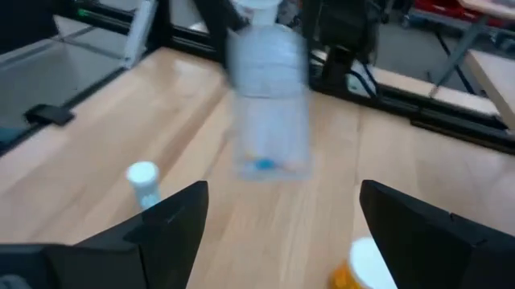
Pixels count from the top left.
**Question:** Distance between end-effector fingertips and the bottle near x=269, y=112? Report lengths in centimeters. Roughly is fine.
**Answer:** 3

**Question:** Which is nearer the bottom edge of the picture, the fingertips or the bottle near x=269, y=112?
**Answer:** the fingertips

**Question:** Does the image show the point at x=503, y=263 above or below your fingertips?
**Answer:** below

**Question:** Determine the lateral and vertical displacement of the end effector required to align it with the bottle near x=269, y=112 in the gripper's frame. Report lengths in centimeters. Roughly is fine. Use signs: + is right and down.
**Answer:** -1, -3

